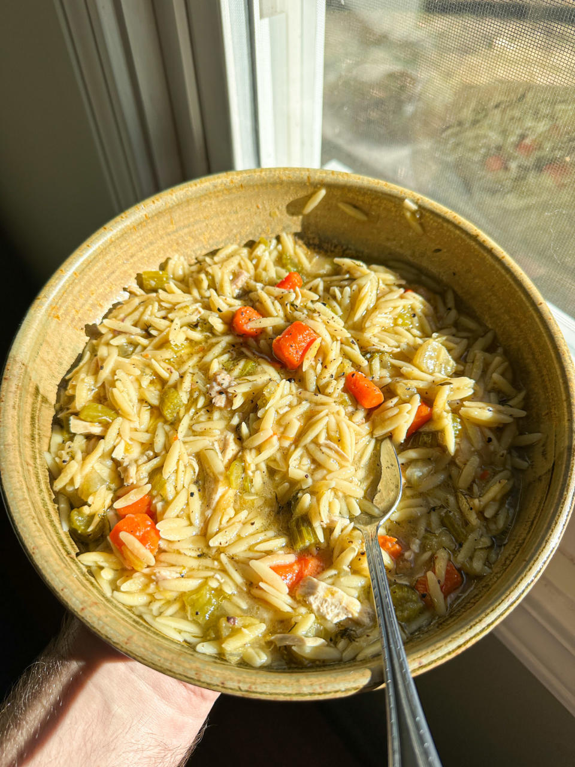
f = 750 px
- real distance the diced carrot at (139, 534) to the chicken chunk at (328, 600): 6.4 centimeters.
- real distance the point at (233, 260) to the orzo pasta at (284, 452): 8.7 centimeters.
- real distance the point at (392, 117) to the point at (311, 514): 17.9 centimeters.
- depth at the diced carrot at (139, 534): 24.1 centimeters.
